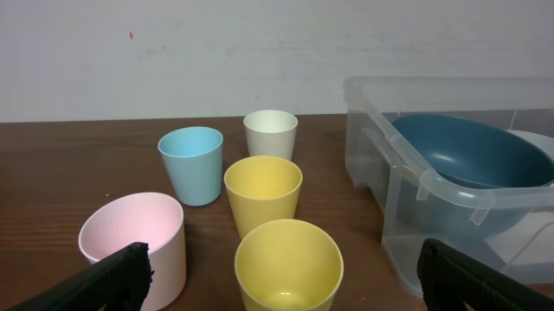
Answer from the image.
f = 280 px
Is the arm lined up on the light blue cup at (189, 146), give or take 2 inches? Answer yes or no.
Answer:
No
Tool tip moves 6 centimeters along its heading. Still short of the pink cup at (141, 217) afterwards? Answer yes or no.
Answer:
Yes
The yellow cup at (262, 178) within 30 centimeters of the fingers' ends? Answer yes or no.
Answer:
Yes
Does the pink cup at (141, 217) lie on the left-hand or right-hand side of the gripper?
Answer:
Left
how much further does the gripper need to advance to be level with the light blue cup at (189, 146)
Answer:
10.3 inches
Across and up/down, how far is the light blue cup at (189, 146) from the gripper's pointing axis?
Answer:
Left 4.6 inches and down 3.0 inches
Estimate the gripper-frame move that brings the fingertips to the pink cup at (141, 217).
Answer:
Left 5.0 inches, down 3.6 inches and forward 5.4 inches
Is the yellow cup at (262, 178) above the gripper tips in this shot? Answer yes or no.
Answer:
Yes
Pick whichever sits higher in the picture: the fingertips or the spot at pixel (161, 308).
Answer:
The fingertips
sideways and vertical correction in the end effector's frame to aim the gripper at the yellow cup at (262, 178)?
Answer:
Left 0.7 inches and down 3.6 inches
